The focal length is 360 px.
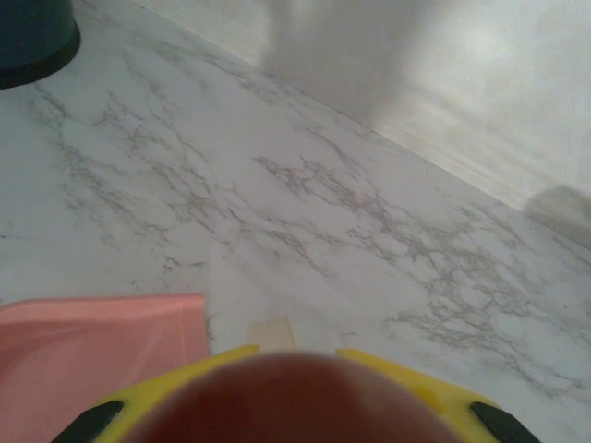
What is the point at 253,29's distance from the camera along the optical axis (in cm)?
44.9

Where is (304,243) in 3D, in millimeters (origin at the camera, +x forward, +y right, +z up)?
(318, 8, -16)

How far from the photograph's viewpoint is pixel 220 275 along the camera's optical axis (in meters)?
0.269

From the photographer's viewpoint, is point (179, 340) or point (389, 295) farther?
point (389, 295)

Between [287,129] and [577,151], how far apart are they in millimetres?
339

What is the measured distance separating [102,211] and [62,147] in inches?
2.88

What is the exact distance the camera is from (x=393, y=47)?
1.345 ft

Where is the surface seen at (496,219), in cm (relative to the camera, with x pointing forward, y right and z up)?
(46.0, 25.6, 0.7)

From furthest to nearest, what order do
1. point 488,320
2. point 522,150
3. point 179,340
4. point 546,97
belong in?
point 522,150 → point 546,97 → point 488,320 → point 179,340

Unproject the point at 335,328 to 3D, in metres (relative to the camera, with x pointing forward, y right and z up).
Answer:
(0.276, 0.031, -0.079)

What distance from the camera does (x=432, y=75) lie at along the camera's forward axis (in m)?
0.416

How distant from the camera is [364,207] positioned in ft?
1.243

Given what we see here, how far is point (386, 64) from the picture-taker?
42.5 cm

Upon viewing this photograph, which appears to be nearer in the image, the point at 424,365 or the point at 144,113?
the point at 424,365

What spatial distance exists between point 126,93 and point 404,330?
13.42 inches

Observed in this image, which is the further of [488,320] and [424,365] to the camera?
[488,320]

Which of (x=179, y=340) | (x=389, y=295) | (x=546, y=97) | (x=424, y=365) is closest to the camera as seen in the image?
(x=179, y=340)

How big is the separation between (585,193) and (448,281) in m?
0.253

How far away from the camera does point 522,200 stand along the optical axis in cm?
48.3

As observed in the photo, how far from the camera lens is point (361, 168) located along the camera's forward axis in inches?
16.58

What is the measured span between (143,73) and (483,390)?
44.2 centimetres

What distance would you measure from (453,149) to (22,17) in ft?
1.524

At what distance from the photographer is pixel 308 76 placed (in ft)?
1.529
